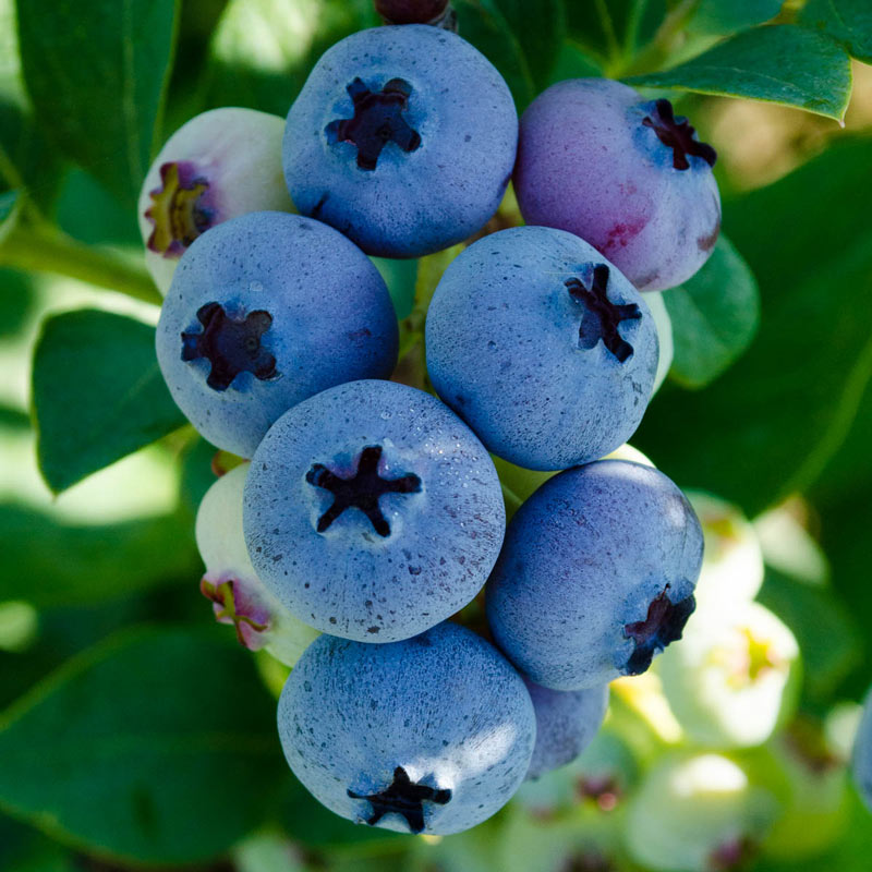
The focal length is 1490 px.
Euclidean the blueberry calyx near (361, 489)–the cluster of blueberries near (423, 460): 0.4 cm
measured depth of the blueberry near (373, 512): 8.7 cm
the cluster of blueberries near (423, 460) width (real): 2.9 cm
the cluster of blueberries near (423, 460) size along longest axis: 5.2 cm
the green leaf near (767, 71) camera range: 10.5 cm
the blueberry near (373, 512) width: 1.6 cm
